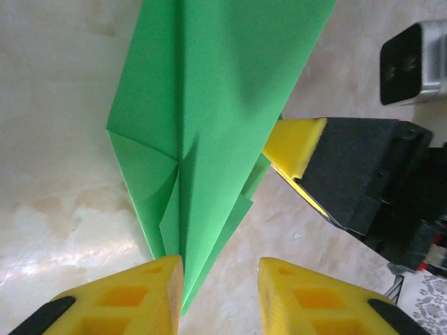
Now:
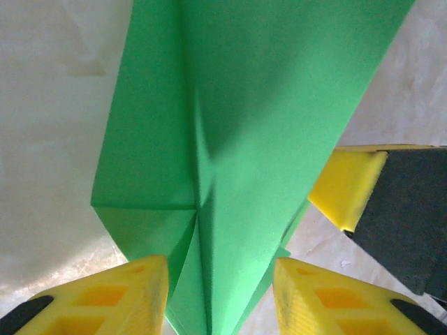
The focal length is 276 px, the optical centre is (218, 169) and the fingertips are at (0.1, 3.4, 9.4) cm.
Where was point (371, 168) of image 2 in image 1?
[314, 130]
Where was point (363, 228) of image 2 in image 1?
[308, 175]
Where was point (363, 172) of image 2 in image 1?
[308, 134]
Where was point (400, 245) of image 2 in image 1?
[334, 188]
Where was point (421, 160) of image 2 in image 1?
[352, 125]
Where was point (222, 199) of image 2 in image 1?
[202, 151]
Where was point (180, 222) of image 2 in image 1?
[166, 166]
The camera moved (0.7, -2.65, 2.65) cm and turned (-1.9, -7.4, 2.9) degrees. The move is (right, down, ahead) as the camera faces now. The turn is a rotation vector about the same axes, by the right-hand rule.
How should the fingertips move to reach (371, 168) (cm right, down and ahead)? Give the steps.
Match in image 1: (314, 130)
Lens distortion: small
With the camera's turn undone = (314, 130) rotated by (1.9, 7.4, -2.9) degrees = (354, 112)
Shift in y = 112 - 168 = -56 px
Pixels from centre = 112 - 169 = -57 px
Depth = (focal length × move down - pixels from centre × move ahead) / shift = (276 × (-2.65) - (-57) × 2.65) / (-56) = (-731.4 - (-151.05)) / (-56) = -580.35 / (-56) = 10.4 cm
Right of the camera = (x - centre x) × depth / focal length = (371 - 218) × 10.4 / 276 = 5.8 cm
Down from the camera = (y - centre y) × depth / focal length = (168 - 169) × 10.4 / 276 = 0.0 cm
From the fingertips = (right, down, depth) - fingertips = (5.8, 0.0, 10.4) - (0.1, 3.4, 9.4) = (5.7, -3.4, 1.0) cm
Would closing now pinch that exact spot? no
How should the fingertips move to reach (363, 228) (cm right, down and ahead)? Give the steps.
Match in image 1: (308, 175)
Lens distortion: small
With the camera's turn undone = (308, 175) rotated by (1.9, 7.4, -2.9) degrees = (349, 160)
Shift in y = 160 - 228 = -68 px
Pixels from centre = 160 - 169 = -9 px
Depth = (focal length × move down - pixels from centre × move ahead) / shift = (276 × (-2.65) - (-9) × 2.65) / (-68) = (-731.4 - (-23.85)) / (-68) = -707.55 / (-68) = 10.4 cm
Right of the camera = (x - centre x) × depth / focal length = (363 - 218) × 10.4 / 276 = 5.5 cm
Down from the camera = (y - centre y) × depth / focal length = (228 - 169) × 10.4 / 276 = 2.2 cm
From the fingertips = (right, down, depth) - fingertips = (5.5, 2.2, 10.4) - (0.1, 3.4, 9.4) = (5.4, -1.2, 1.0) cm
Would closing now pinch that exact spot? no
